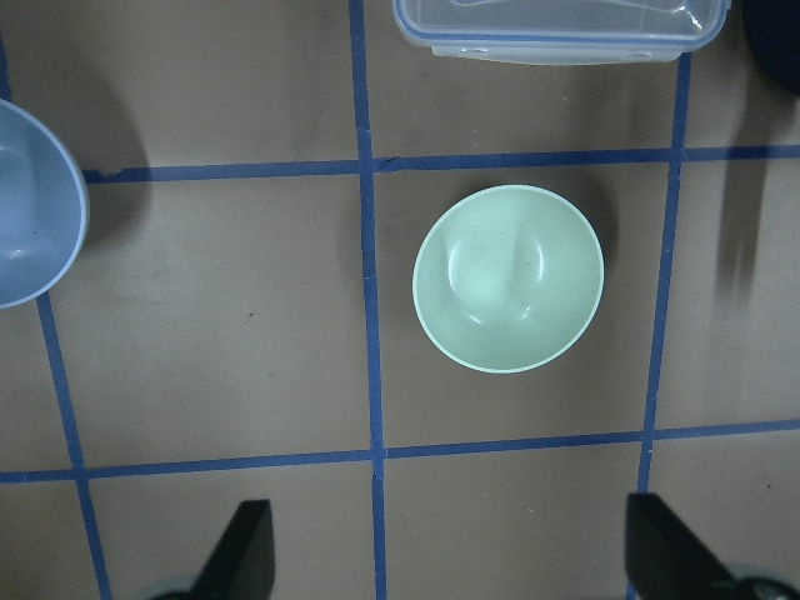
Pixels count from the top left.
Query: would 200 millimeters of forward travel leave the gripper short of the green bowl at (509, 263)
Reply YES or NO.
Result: YES
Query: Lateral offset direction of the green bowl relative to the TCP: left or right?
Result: right
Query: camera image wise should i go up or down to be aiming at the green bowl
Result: up
